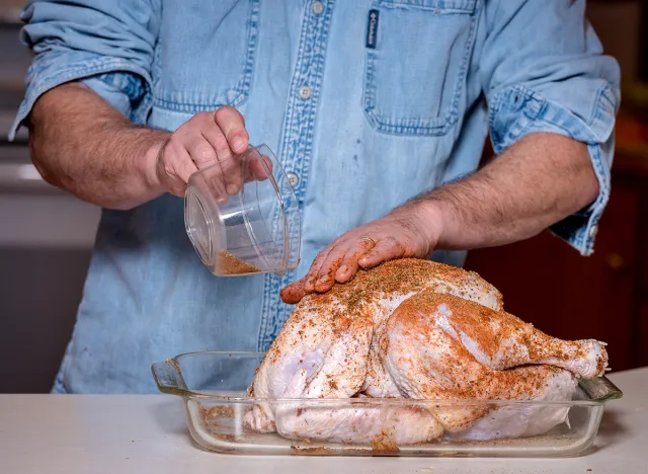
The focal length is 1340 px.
> I'm curious how long the glass baking dish is.
close to 378 mm
> What is the direct line distance between the glass baking dish @ (233, 437) and the raw turkey @ (414, 363)?
Just about 169 mm.
> How far back from the lens is the glass baking dish?
Roughly 1155 mm.
